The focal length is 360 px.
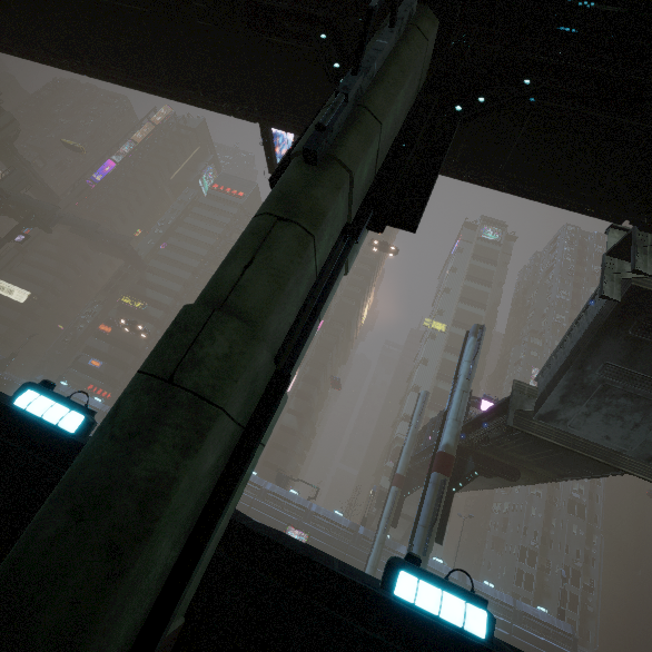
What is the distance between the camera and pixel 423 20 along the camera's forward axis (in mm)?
4934

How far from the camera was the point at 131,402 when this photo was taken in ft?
8.34

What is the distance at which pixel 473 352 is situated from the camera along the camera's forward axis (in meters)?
20.6

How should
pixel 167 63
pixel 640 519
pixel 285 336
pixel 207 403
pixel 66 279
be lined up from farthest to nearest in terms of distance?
pixel 66 279
pixel 640 519
pixel 167 63
pixel 285 336
pixel 207 403

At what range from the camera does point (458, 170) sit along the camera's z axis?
30.0 feet

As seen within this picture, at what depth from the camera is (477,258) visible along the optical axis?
77816mm

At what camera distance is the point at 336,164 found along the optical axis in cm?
370

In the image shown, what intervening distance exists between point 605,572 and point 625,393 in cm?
8088

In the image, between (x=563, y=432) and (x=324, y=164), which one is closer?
(x=324, y=164)

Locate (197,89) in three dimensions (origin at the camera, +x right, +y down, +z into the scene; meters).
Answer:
(-3.75, -6.93, 10.39)

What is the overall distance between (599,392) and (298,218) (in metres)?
13.4

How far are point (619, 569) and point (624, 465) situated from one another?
245ft

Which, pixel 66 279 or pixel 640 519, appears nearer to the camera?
pixel 640 519

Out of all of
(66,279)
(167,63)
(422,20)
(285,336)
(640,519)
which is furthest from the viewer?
(66,279)

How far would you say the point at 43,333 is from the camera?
7318 centimetres

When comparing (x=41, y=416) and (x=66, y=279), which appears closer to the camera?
(x=41, y=416)

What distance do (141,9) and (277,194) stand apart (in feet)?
31.6

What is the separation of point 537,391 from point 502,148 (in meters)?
9.84

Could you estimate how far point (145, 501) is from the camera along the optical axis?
2318 millimetres

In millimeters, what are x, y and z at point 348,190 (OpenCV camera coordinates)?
(262, -1525, 3978)

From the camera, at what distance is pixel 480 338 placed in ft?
66.6

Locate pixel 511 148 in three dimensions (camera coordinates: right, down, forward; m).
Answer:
(4.34, -4.16, 8.16)

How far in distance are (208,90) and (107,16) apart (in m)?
3.00
